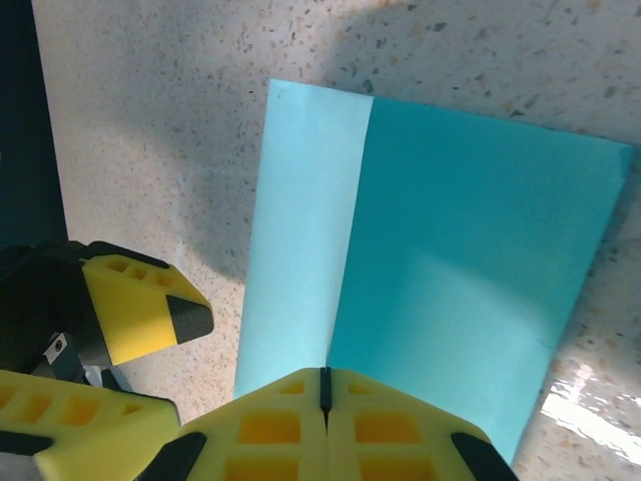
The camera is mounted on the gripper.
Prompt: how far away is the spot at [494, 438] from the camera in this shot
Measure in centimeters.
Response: Around 11.1cm.

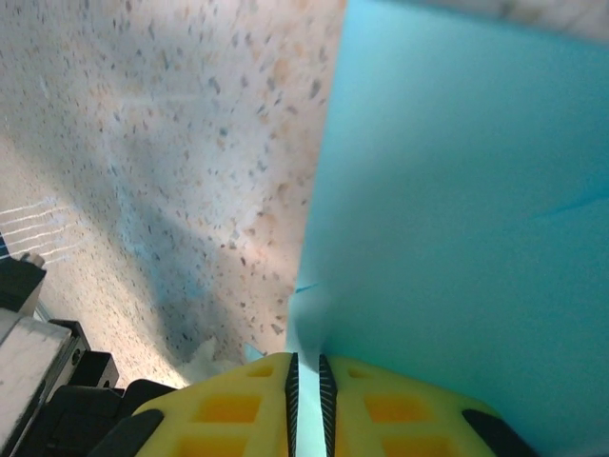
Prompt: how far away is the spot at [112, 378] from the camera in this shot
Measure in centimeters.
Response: Around 16.2cm.

